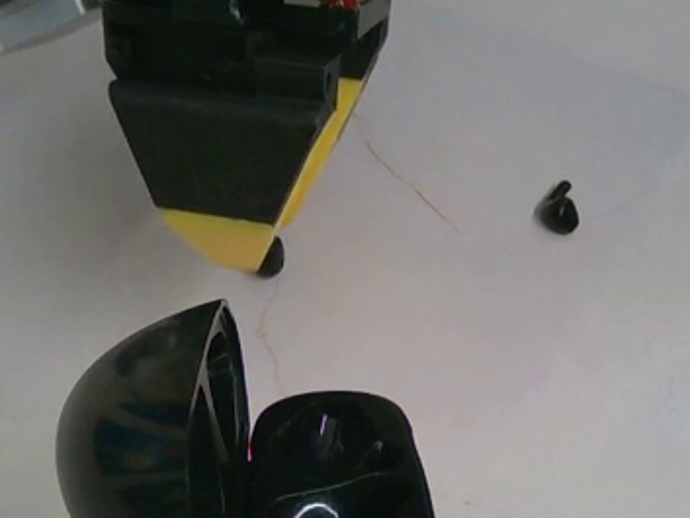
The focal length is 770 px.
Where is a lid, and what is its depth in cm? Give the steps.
Location: (153, 419)
Edges: (57, 442), (246, 457)
Span in the image = √((246 - 57)² + (457 - 442)²) = 190 px
Physical span ≈ 2.1 cm
Distance from the camera = focal length × physical span / span in the image = 770 × 2.1 / 190 = 8.5 cm
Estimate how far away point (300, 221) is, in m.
0.327
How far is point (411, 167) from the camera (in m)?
0.357
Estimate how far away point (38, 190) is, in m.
0.319
